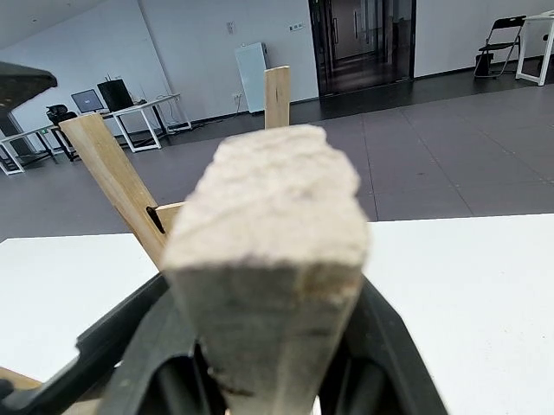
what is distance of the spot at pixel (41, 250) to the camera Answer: The camera is 513 mm from the spot at pixel (41, 250).
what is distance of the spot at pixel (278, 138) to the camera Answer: The camera is 74 mm from the spot at pixel (278, 138).
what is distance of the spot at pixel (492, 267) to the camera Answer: The camera is 267 mm from the spot at pixel (492, 267).
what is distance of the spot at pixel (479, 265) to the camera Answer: The camera is 272 mm from the spot at pixel (479, 265).
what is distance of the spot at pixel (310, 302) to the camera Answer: The camera is 55 mm from the spot at pixel (310, 302).
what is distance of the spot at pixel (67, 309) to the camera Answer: The camera is 354 mm from the spot at pixel (67, 309).
